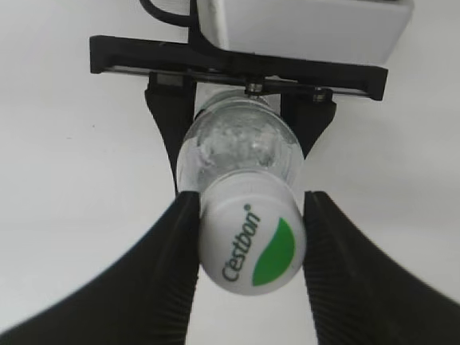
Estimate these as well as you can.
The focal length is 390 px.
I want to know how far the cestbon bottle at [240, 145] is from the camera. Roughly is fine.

15 cm

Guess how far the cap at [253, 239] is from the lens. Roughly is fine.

10 cm

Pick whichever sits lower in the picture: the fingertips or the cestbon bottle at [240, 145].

the fingertips

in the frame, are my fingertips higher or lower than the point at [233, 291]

higher

